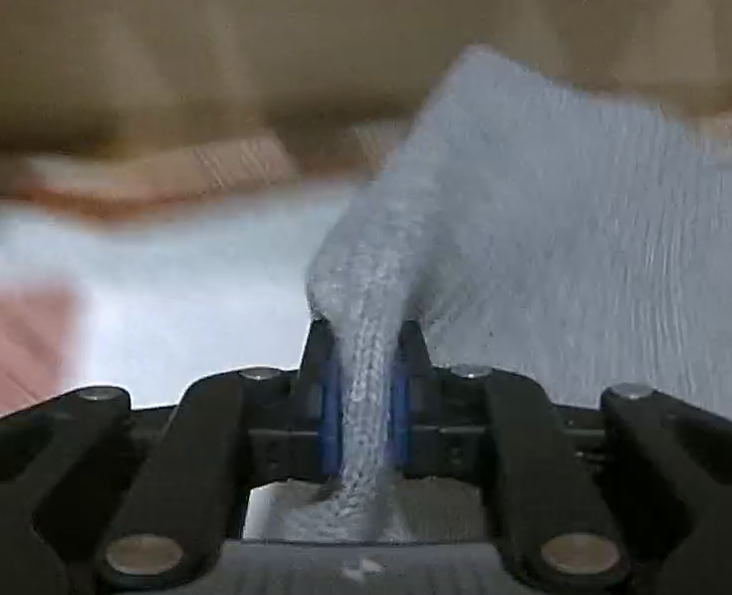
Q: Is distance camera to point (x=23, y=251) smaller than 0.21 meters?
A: Nope.
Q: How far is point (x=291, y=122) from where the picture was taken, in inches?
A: About 12.3 inches.
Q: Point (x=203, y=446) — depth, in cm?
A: About 8.6 centimeters.
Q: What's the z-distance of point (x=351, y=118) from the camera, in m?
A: About 0.311 meters.
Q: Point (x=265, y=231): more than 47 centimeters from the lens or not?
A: Nope.
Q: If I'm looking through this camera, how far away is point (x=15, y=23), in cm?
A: About 26.3 centimeters.
